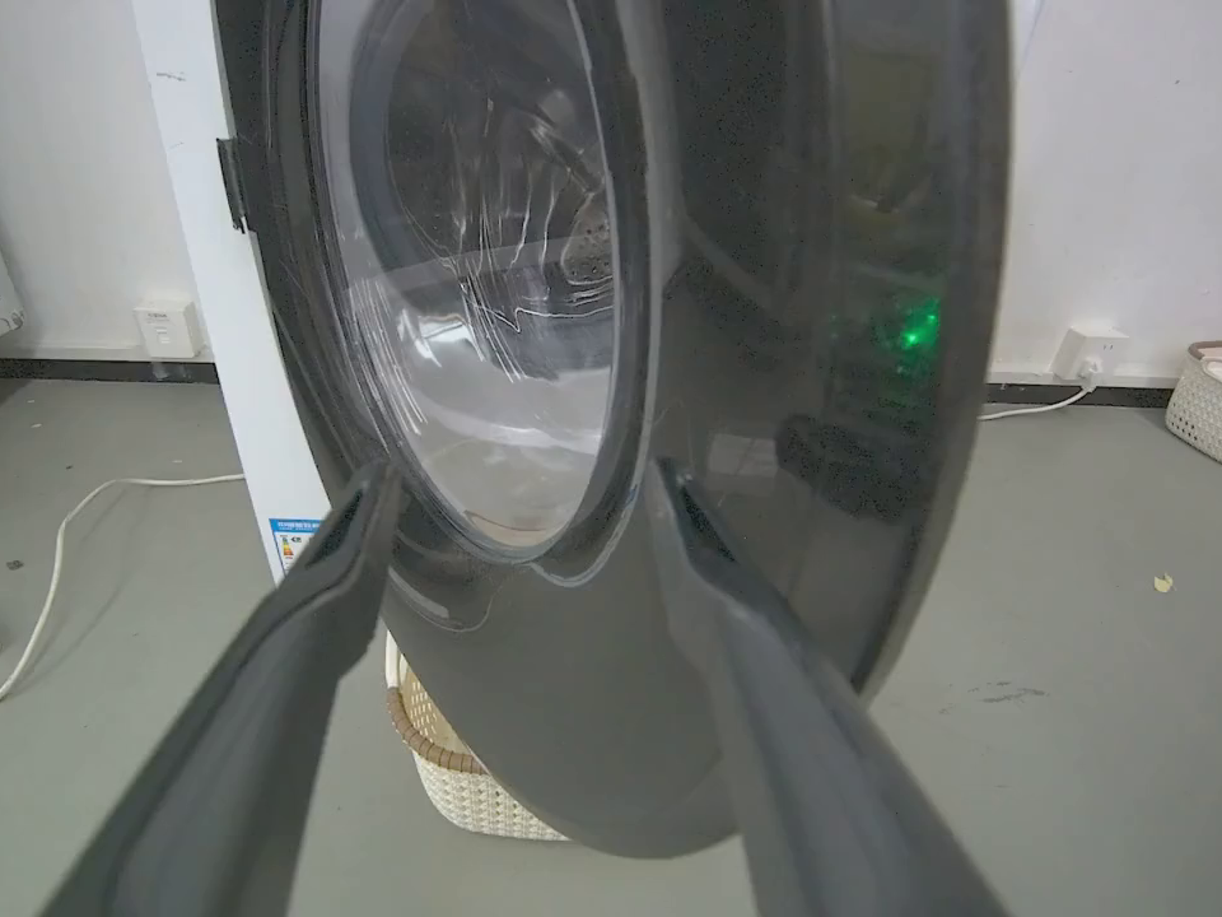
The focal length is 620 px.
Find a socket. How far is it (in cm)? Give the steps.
Location: (1095, 341)
Endpoints: (1076, 381), (1104, 322)
Apparent size = √((1104 − 1076)² + (381 − 322)²) = 65 px
Physical size ≈ 11.2 cm
Depth = focal length × physical size ÷ apparent size = 620 × 11.2 ÷ 65 = 106.8 cm
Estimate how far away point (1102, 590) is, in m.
0.76
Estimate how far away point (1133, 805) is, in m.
0.53
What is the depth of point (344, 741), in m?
0.58
